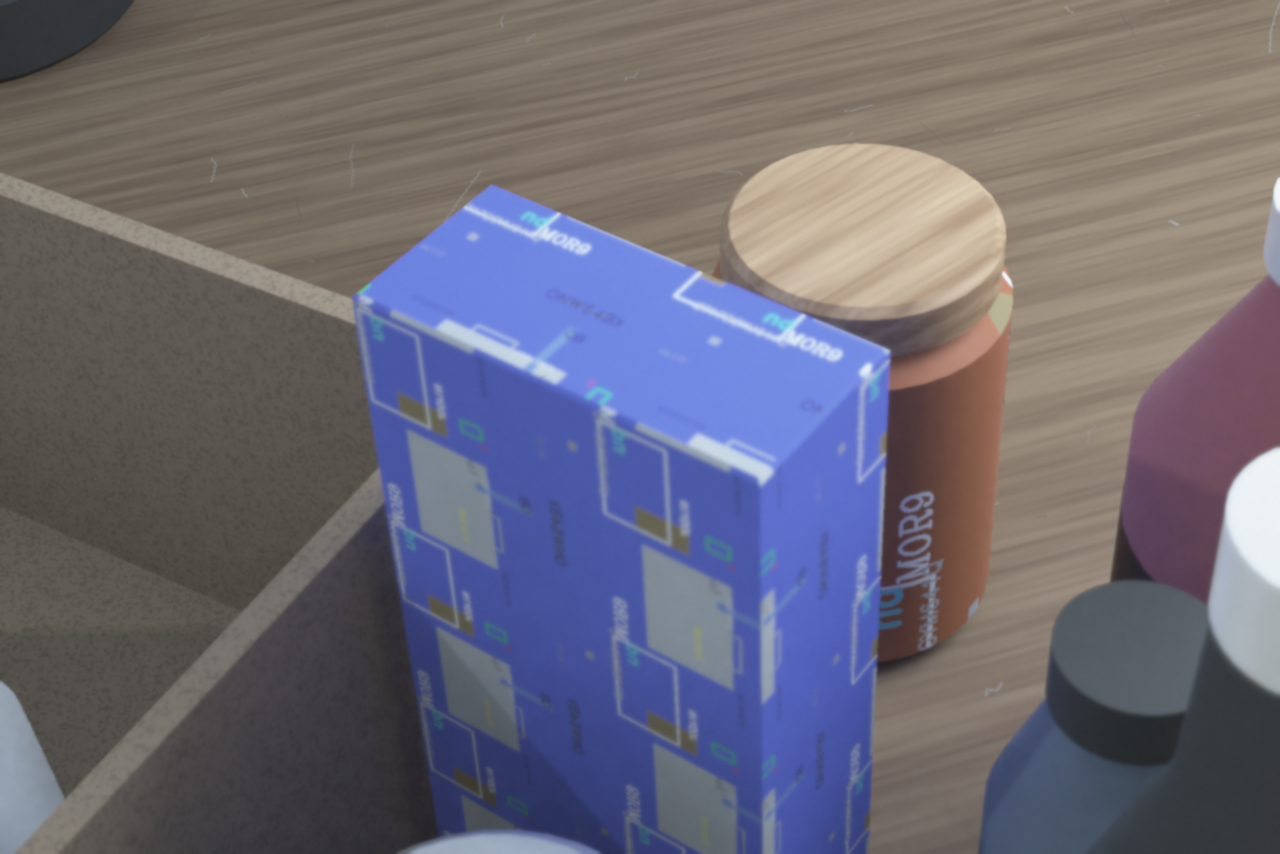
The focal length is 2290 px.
From where this photo was taken, how far away is the surface at (319, 274), in m? Answer: about 0.693 m
Work out which of the surface at (891, 809) and the surface at (743, 676) is closer to the camera. Answer: the surface at (743, 676)
Say the depth of the surface at (1271, 149). [m] Answer: about 0.720 m
The surface at (704, 657) — depth, in m? Answer: about 0.391 m
I'm wondering how far the surface at (704, 657) is from the surface at (141, 481). [m] Answer: about 0.228 m
What's nearer the camera in this picture, the surface at (141, 481) or the surface at (1075, 625)? Answer: the surface at (1075, 625)
